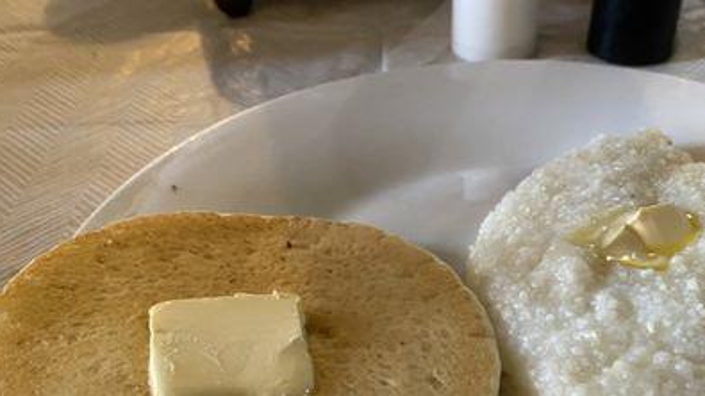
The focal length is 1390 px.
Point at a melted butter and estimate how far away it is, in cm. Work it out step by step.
Position in the image: (639, 236)
Edges: (568, 239), (702, 229)
Apparent size = √((702 - 568)² + (239 - 229)²) = 134 px
Real size ≈ 3.2 cm
Depth = focal length × real size / apparent size = 1390 × 3.2 / 134 = 33.2 cm
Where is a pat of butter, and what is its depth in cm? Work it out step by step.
Position in the image: (229, 352)
Edges: (150, 354), (307, 350)
Apparent size = √((307 - 150)² + (354 - 350)²) = 157 px
Real size ≈ 3.3 cm
Depth = focal length × real size / apparent size = 1390 × 3.3 / 157 = 29.2 cm
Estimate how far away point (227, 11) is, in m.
0.44
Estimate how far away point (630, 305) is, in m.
0.32
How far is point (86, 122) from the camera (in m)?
0.40
